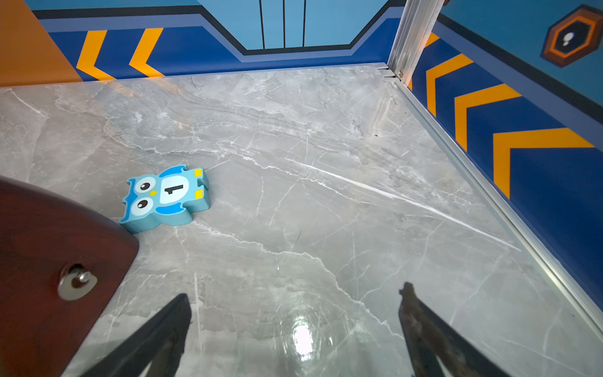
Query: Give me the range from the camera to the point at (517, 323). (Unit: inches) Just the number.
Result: 6.0
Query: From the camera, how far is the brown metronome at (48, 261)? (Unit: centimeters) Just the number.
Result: 11.8
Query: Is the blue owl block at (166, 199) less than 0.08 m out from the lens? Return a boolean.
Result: False
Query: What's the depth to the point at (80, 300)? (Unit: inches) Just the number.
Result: 5.3
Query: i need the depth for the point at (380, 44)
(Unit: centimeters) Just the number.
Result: 40.8
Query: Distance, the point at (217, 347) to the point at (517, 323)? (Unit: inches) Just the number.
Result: 8.4
